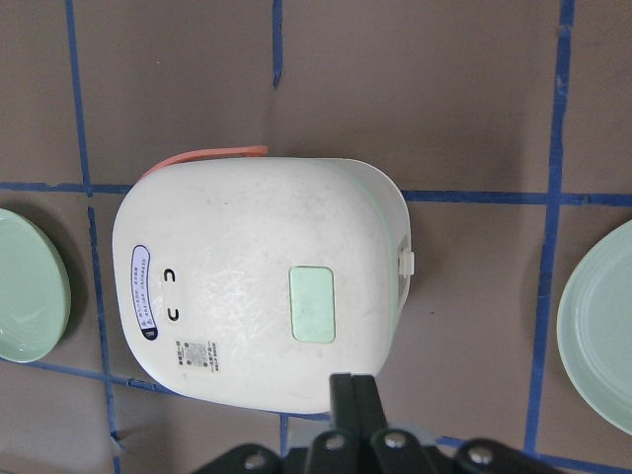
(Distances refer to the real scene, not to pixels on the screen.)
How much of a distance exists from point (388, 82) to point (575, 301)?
24.3 cm

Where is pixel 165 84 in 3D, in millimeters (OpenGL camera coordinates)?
(-159, 159, -479)

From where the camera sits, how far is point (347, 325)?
0.866ft

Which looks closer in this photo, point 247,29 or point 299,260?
point 299,260

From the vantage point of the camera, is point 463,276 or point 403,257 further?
point 463,276

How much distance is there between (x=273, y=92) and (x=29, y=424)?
58.2 cm

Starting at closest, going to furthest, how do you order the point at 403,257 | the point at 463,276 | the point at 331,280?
the point at 331,280
the point at 403,257
the point at 463,276

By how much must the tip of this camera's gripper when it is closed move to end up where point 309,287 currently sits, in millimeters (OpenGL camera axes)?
(-17, 28, -103)

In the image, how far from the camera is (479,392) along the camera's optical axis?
16.98 inches

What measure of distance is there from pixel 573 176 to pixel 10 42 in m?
0.618

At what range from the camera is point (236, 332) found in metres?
0.280

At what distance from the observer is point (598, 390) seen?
15.23 inches

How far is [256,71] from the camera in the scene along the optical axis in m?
0.445

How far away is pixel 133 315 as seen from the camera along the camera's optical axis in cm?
30.3

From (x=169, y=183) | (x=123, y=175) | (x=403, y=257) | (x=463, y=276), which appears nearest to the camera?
(x=169, y=183)

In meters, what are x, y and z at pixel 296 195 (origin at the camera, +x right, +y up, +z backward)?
(-0.012, 0.024, -0.260)

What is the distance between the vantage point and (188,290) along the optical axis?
28.5cm

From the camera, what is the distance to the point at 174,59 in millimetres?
471

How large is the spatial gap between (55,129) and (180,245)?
362 millimetres

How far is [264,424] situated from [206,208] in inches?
13.14

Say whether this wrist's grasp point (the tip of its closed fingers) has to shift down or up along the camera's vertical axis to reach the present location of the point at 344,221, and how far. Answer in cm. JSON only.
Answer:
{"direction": "up", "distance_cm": 6.6}

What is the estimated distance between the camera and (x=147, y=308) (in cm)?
29.7

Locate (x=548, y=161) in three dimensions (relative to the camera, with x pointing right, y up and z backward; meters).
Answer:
(0.190, 0.062, -0.378)

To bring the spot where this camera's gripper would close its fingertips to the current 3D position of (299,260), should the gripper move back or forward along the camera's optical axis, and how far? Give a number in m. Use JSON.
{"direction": "forward", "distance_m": 0.102}

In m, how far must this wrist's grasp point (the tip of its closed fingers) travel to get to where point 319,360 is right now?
0.113

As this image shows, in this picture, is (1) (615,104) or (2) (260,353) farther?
(1) (615,104)

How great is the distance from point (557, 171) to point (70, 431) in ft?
2.187
